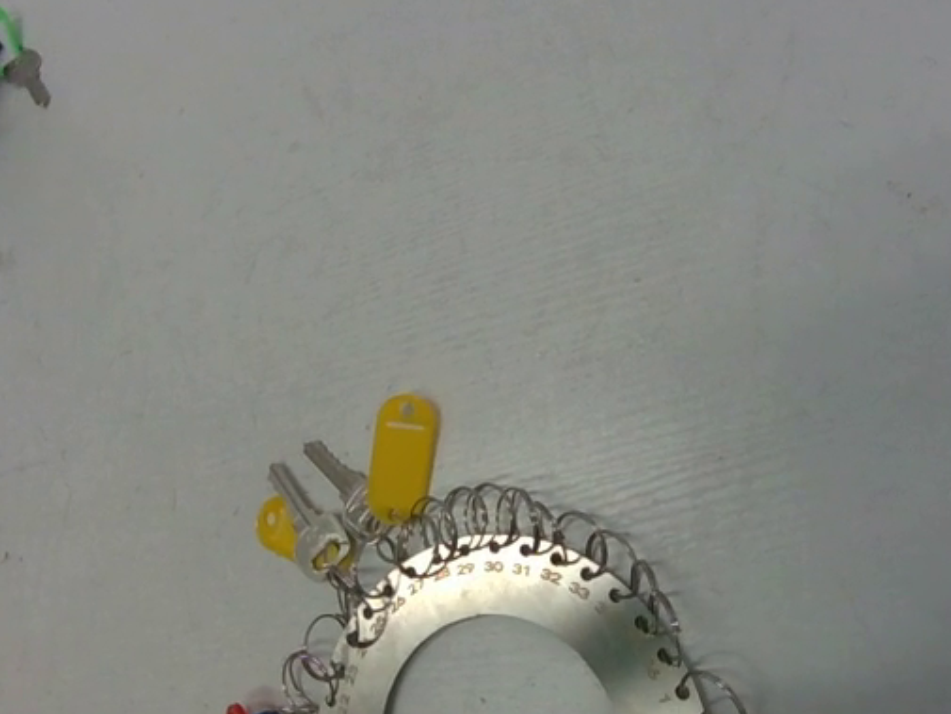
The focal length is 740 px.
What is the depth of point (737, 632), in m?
0.22
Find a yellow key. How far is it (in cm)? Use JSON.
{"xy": [407, 419], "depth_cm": 26.9}
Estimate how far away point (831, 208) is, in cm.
22.3
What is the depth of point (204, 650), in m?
0.30
